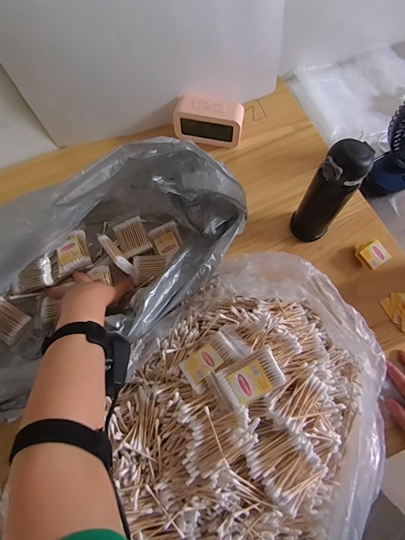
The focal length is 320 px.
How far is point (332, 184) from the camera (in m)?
0.498
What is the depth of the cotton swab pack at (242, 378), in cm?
40.0
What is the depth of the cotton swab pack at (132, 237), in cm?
60.3
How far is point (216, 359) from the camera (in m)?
0.421
